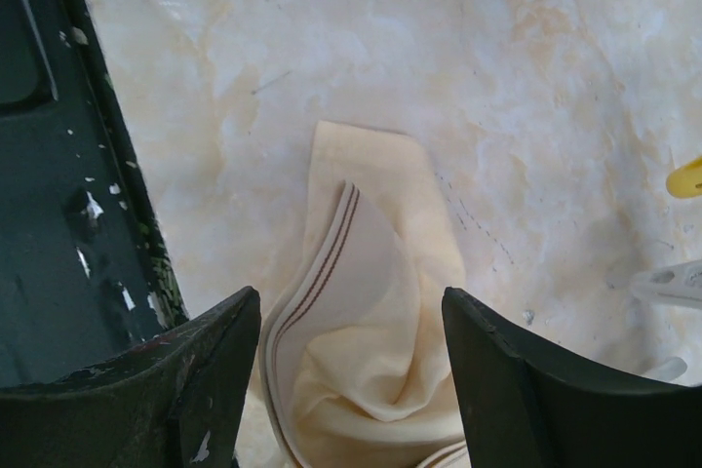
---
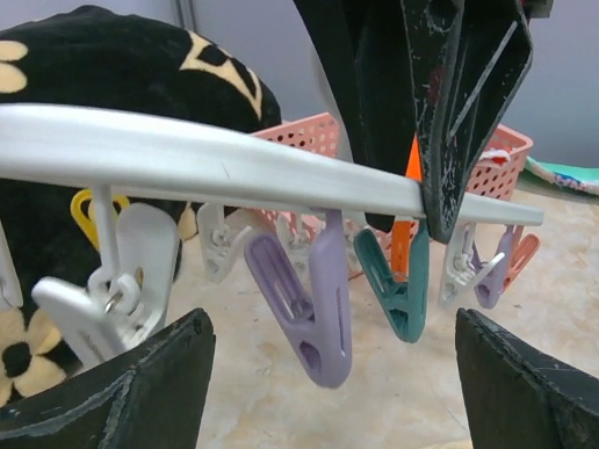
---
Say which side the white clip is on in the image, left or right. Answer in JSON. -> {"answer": "right"}
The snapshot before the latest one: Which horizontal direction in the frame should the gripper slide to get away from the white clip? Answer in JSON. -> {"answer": "left"}
